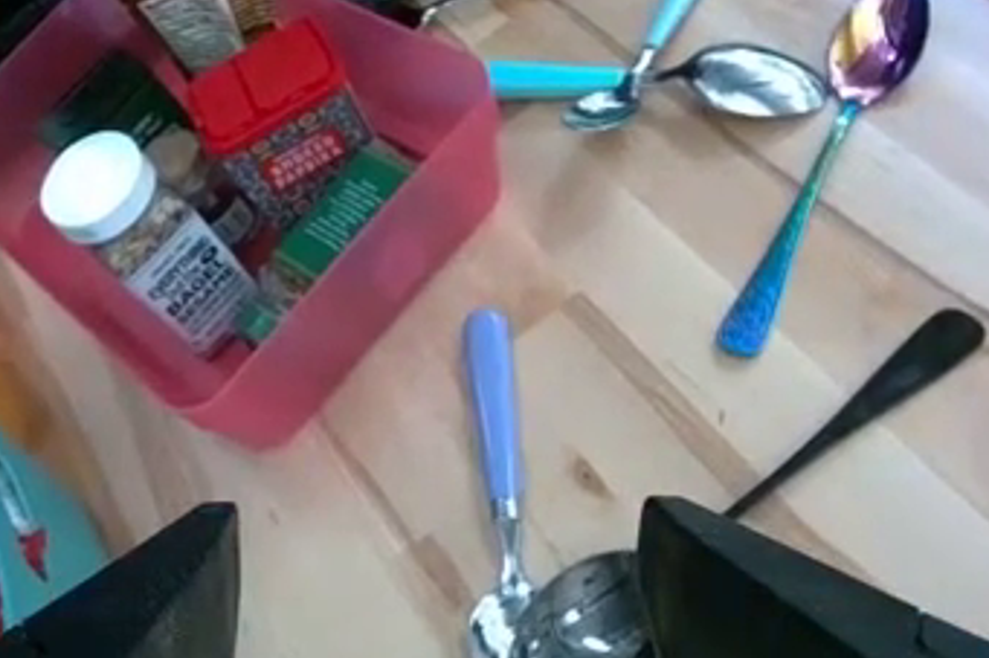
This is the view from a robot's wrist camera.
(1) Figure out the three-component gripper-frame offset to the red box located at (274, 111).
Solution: Move the gripper 4.9 cm left, 2.7 cm up and 29.9 cm forward.
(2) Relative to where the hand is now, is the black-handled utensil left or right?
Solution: Right, as far as I can tell.
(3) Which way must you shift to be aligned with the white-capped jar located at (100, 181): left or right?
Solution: My answer: left.
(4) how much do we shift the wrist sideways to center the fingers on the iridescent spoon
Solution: 19.7 cm right.
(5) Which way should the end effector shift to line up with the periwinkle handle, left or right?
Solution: That's right.
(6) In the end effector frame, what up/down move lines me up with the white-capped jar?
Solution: Shift 0.4 cm up to line up.
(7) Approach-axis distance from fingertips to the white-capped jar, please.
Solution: Roughly 26.8 cm ahead of the tips.
